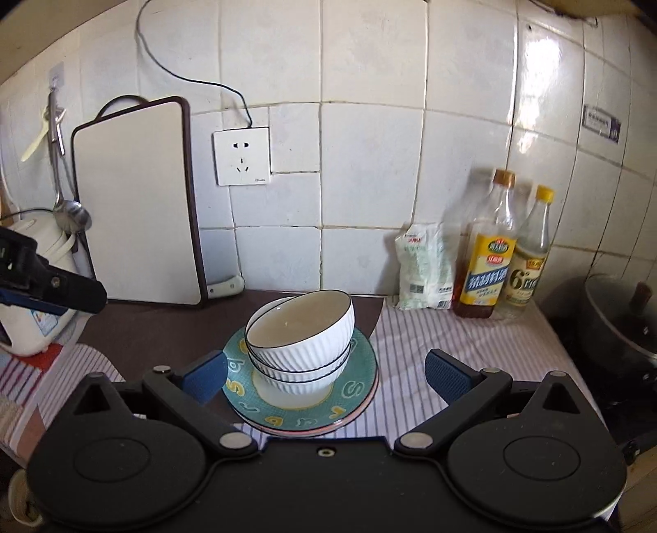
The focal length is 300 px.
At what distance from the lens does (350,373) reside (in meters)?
0.37

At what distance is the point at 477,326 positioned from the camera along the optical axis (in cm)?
48.3

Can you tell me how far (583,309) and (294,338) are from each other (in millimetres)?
511

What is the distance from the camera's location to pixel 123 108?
37.4 cm

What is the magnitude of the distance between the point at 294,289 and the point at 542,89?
583 millimetres

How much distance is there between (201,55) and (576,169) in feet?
2.18

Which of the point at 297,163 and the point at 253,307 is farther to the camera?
the point at 253,307

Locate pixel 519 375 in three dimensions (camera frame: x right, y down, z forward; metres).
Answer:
(0.304, 0.145, 0.392)

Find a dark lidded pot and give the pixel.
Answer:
[620, 320]

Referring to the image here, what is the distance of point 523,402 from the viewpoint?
77 mm

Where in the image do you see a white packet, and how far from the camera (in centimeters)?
(423, 271), 48.4 centimeters

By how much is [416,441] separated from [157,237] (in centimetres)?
53.3

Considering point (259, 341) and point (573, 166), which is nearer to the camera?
point (259, 341)

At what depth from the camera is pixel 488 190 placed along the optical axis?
0.44 metres

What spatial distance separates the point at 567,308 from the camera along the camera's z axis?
0.54 metres

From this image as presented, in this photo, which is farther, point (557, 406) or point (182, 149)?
point (182, 149)

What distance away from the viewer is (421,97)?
367mm

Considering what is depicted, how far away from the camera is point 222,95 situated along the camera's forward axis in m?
0.38

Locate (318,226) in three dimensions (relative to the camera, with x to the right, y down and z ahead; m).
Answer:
(-0.014, -0.095, 0.504)
